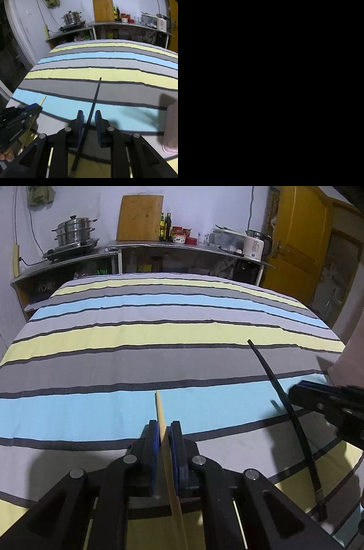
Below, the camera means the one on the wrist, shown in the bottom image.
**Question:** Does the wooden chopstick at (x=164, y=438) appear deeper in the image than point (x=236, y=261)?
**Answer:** nope

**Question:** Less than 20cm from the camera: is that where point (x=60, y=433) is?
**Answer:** yep

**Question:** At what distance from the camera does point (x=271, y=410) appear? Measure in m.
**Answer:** around 0.149m

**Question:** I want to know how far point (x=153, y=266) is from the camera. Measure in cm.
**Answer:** around 118.0cm

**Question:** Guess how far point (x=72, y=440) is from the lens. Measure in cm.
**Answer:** around 10.2cm

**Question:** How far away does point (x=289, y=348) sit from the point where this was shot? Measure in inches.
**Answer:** around 9.1in

